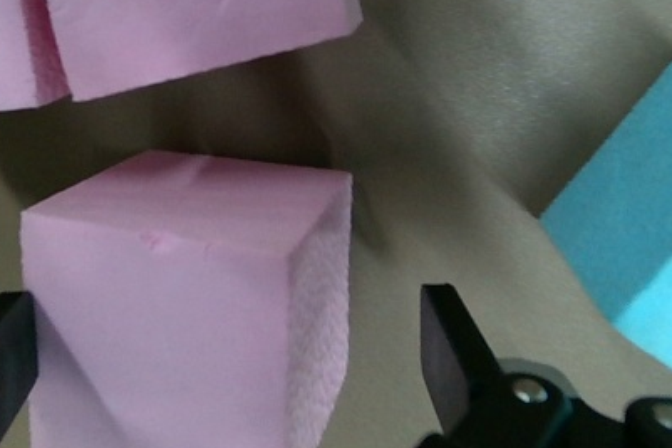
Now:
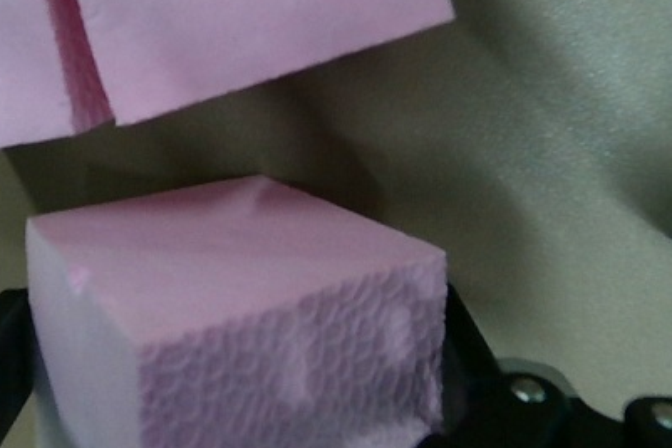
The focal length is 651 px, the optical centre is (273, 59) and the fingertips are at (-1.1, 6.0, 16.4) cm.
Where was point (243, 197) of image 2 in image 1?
[185, 169]
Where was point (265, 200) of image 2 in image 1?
[203, 173]
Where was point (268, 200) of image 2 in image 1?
[206, 173]
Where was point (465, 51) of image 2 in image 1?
[378, 48]
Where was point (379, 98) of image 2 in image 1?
[313, 79]
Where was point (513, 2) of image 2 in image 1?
[421, 10]
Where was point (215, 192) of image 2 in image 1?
[157, 160]
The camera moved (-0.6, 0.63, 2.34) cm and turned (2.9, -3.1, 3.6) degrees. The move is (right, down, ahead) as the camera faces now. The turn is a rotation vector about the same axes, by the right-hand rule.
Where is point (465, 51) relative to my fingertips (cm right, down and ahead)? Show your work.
Same point in image 1: (378, 48)
Lens distortion: small
Corrected for the turn = (378, 48) rotated by (-2.9, 3.1, -3.6) degrees = (415, 73)
Disparity in x = 415 - 465 = -50 px
Pixels from centre = 415 - 273 = 142 px
Depth = (focal length * move right - pixels from centre * move ahead) / disparity = (651 * (-0.6) - 142 * 2.34) / (-50) = (-390.6 - 332.28) / (-50) = -722.88 / (-50) = 14.5 cm
Right of the camera = (x - centre x) * depth / focal length = (465 - 273) * 14.5 / 651 = 4.3 cm
Down from the camera = (y - centre y) * depth / focal length = (51 - 59) * 14.5 / 651 = -0.2 cm
Offset = (right, down, depth) - fingertips = (4.3, -0.2, 14.5) - (-1.1, 6.0, 16.4) = (5.4, -6.2, -1.9) cm
Would closing now pinch that exact spot? no
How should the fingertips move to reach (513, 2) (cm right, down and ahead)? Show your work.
Same point in image 1: (421, 10)
Lens distortion: small
Corrected for the turn = (421, 10) rotated by (-2.9, 3.1, -3.6) degrees = (456, 32)
Disparity in x = 456 - 513 = -57 px
Pixels from centre = 456 - 273 = 183 px
Depth = (focal length * move right - pixels from centre * move ahead) / disparity = (651 * (-0.6) - 183 * 2.34) / (-57) = (-390.6 - 428.22) / (-57) = -818.82 / (-57) = 14.4 cm
Right of the camera = (x - centre x) * depth / focal length = (513 - 273) * 14.4 / 651 = 5.3 cm
Down from the camera = (y - centre y) * depth / focal length = (2 - 59) * 14.4 / 651 = -1.3 cm
Offset = (right, down, depth) - fingertips = (5.3, -1.3, 14.4) - (-1.1, 6.0, 16.4) = (6.4, -7.3, -2.0) cm
Would closing now pinch that exact spot? no
